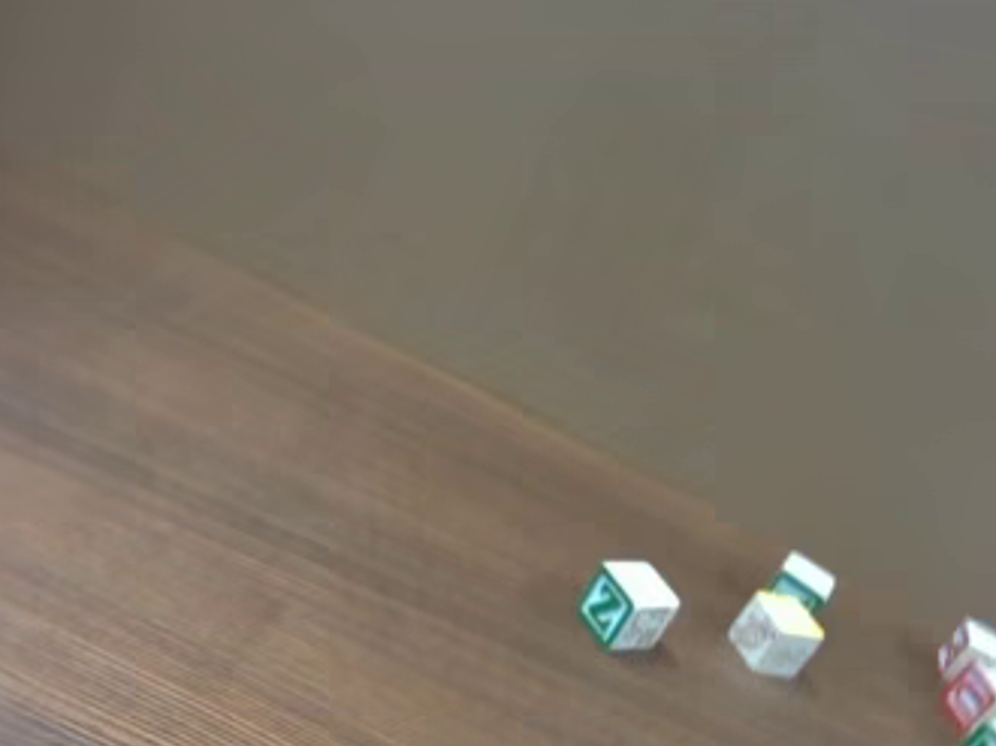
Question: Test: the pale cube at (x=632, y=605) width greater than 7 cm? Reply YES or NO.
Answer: NO

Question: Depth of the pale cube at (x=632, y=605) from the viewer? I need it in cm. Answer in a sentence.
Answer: Its depth is about 44.6 cm.

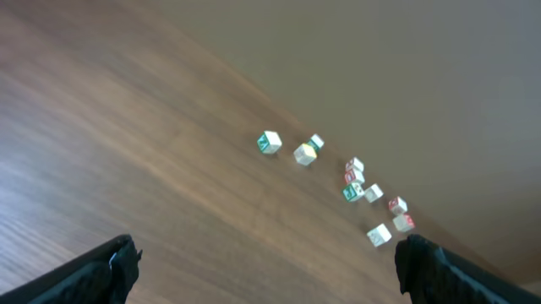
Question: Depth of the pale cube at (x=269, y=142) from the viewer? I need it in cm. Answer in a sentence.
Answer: Its depth is about 49.2 cm.

